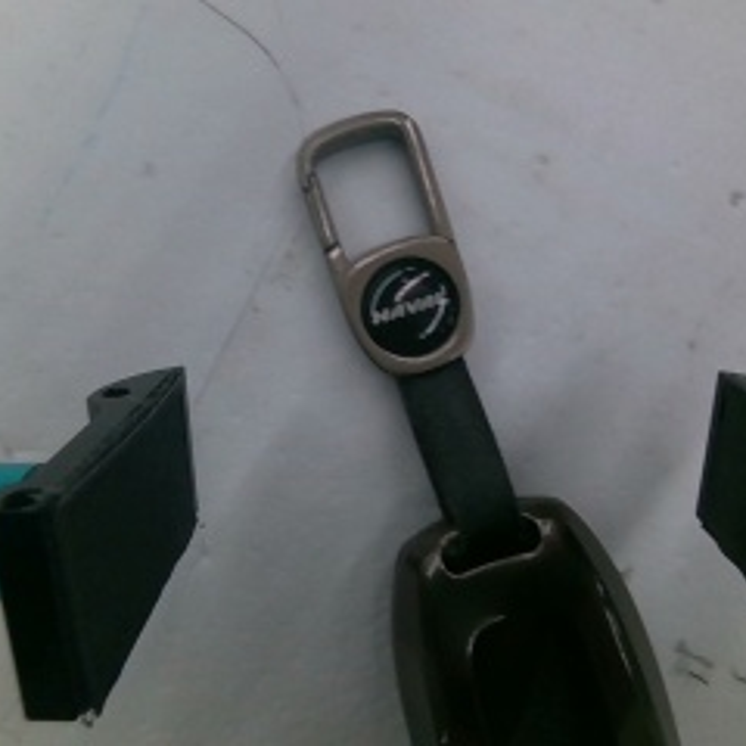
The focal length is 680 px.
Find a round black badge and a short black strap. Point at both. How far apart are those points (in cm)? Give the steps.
Round black badge: pixel (411, 296), depth ≈ 10.6 cm
Short black strap: pixel (442, 408), depth ≈ 10.6 cm
Gap across the image ≈ 1.8 cm
Depth gap = 10.6 − 10.6 = 0.0 cm
Total distance = √(gap across the image² + depth gap²) = √(1.8² + 0.0²) = 1.8 cm
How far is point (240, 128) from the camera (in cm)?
11.2
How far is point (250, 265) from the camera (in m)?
0.113
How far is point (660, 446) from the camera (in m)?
0.118
